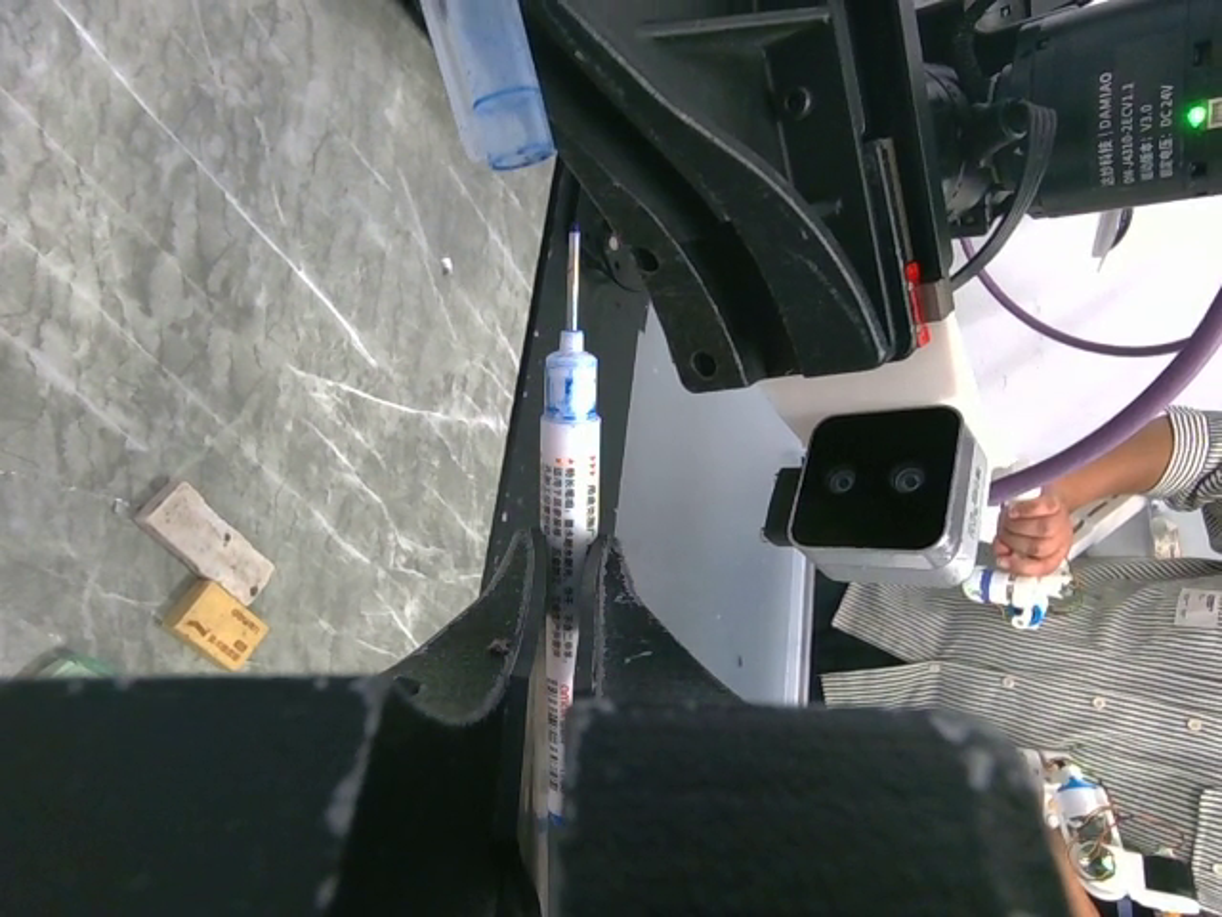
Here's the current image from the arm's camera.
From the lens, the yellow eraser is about 0.287 m away.
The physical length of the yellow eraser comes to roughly 0.035 m.
